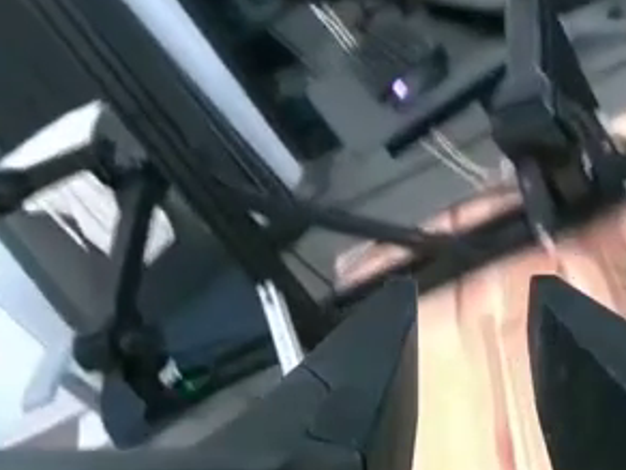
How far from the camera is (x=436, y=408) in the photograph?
0.672 metres

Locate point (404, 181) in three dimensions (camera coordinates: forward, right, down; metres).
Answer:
(3.297, 0.445, -0.259)

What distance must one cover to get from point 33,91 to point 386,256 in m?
2.573

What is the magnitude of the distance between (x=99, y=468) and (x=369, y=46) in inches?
63.51

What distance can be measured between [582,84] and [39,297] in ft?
5.812

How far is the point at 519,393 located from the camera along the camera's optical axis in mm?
618

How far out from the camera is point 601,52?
3.178 m

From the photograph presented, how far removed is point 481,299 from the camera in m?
0.759

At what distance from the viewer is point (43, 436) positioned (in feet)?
11.275

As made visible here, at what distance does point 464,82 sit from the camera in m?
1.154

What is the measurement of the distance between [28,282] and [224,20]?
6.544 ft

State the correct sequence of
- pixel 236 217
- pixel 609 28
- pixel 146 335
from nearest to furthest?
1. pixel 236 217
2. pixel 146 335
3. pixel 609 28

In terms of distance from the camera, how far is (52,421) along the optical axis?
137.36 inches

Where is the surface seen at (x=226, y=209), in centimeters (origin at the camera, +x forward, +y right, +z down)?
(80.7, -9.4, -3.1)

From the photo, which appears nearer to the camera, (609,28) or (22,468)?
(22,468)

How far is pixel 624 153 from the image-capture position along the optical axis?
2.476 feet

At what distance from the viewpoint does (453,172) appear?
3044 millimetres

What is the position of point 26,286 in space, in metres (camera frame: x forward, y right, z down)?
(2.195, -0.826, 0.145)

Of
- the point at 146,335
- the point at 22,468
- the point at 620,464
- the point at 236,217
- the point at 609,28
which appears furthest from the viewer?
the point at 609,28

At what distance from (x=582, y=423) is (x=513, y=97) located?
668 mm

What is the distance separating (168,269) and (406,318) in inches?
79.43

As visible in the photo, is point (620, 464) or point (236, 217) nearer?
point (620, 464)

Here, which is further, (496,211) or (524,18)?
(496,211)
